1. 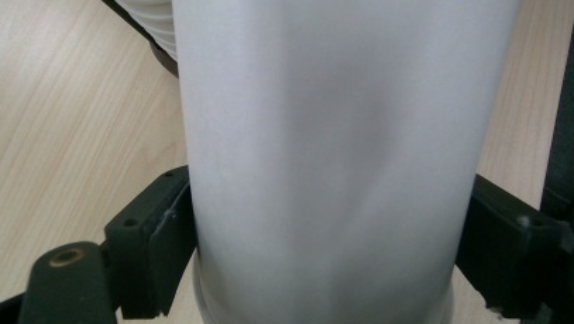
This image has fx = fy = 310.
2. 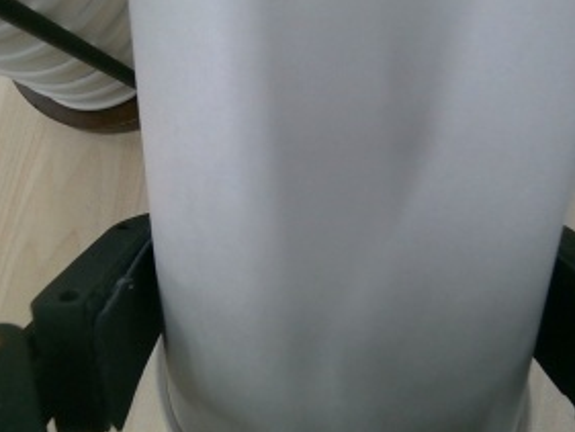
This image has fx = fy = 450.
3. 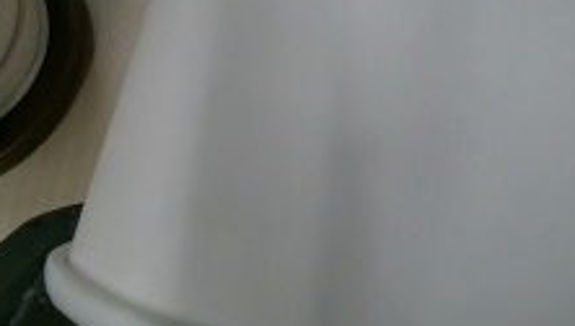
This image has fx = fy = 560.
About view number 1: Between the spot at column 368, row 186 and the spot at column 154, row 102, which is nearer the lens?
spot at column 368, row 186
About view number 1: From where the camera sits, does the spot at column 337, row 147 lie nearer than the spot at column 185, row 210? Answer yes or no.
yes
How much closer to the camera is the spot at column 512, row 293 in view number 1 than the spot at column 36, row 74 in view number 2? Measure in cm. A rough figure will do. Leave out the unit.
9
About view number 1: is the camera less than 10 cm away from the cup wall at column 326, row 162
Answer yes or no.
yes
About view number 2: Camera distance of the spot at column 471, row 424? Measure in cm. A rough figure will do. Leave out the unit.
7
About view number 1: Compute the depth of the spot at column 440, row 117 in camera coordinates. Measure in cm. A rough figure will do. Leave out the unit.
5
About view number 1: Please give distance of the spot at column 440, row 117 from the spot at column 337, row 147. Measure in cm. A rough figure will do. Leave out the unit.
2
